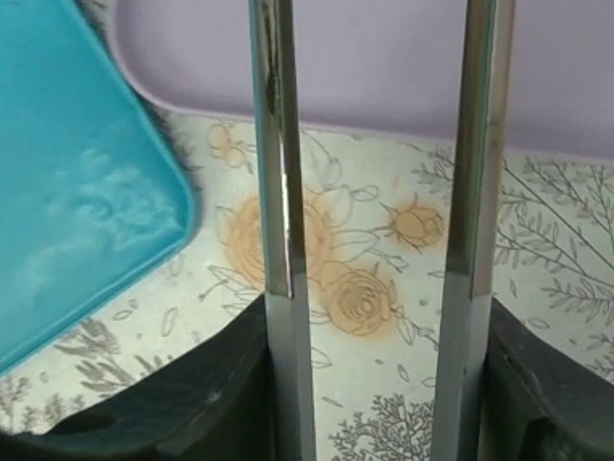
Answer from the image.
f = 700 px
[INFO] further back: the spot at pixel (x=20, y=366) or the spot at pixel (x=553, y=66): The spot at pixel (x=20, y=366)
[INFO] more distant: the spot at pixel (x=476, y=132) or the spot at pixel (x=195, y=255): The spot at pixel (x=195, y=255)
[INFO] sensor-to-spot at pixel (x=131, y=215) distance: 288 millimetres
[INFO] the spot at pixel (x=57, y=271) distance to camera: 294 millimetres
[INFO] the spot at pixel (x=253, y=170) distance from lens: 284 millimetres
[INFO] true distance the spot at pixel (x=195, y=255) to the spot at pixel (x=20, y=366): 88 millimetres
